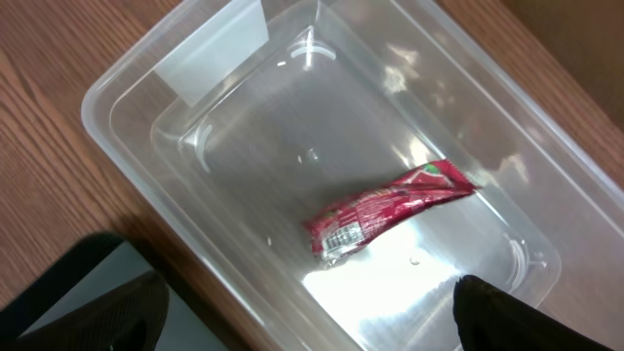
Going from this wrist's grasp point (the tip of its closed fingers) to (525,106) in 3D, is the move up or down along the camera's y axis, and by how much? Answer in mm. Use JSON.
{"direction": "up", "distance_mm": 73}

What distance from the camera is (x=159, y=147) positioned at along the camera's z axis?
25.8 centimetres

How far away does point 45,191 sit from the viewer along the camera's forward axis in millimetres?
252

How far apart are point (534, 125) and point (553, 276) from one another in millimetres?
160

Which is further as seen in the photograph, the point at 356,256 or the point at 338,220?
the point at 356,256

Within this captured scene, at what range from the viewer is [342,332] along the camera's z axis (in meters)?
0.26

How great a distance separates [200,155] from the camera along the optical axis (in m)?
0.26

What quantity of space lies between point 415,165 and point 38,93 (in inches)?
12.65

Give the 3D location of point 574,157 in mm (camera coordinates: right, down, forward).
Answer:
(146, -11, 175)

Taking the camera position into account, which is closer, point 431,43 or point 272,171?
point 431,43

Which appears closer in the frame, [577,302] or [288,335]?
[288,335]

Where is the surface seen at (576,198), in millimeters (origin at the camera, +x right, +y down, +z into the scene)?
(156, 13, 187)

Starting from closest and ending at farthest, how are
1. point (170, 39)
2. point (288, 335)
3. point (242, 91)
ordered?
point (170, 39), point (288, 335), point (242, 91)

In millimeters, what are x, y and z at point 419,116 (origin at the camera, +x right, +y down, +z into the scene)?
(90, -51, 270)

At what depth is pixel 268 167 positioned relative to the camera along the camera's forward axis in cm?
26.3

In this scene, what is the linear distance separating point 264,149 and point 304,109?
0.05 meters

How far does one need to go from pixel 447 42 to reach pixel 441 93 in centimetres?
4.7

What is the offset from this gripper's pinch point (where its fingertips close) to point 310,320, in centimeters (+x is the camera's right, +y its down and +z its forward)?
(-0.2, 8.2, 15.9)

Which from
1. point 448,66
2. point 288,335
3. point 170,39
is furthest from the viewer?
point 288,335

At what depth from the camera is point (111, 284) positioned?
0.25 meters

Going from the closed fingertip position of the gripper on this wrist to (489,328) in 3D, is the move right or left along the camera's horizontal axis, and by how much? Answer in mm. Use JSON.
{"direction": "right", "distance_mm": 45}

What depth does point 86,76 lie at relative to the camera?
0.26 metres

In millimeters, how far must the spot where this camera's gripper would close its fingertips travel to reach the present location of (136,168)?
125

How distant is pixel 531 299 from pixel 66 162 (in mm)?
401

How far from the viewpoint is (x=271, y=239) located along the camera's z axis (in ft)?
0.84

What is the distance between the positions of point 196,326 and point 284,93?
202 millimetres

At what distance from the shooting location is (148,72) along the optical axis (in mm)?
181
